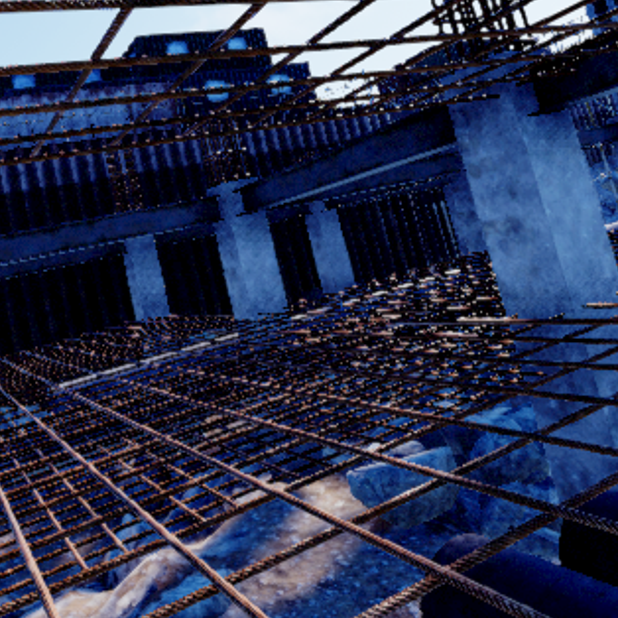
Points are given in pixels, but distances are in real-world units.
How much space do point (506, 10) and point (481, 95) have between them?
8.01ft

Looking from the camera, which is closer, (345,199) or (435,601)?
(435,601)

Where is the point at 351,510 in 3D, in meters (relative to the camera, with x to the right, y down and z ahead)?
(0.41, 2.30, 8.48)

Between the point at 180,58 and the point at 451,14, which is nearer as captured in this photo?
the point at 180,58

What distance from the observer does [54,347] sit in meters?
11.2

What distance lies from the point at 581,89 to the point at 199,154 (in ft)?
52.2

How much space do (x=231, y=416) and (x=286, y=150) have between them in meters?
18.1

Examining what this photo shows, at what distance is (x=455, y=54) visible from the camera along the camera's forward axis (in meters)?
38.4

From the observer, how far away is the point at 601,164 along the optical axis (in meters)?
36.2

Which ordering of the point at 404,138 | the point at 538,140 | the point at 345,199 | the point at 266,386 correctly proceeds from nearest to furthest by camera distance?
the point at 266,386 < the point at 538,140 < the point at 404,138 < the point at 345,199

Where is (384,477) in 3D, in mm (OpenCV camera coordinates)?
(743, 1739, 7755)

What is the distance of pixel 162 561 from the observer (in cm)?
778

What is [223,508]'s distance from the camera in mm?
9644

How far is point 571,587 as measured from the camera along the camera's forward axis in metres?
3.38

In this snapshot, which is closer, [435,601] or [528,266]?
[435,601]

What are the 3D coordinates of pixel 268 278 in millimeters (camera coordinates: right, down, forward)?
(-642, -524, 9454)

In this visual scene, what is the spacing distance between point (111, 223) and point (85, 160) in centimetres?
1013

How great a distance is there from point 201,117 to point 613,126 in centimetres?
1370

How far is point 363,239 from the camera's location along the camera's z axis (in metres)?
22.6

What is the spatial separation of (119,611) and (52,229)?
4.46m

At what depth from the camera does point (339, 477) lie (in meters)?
9.67

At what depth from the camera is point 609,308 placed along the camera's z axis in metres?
5.00

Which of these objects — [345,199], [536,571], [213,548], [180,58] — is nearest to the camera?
[180,58]
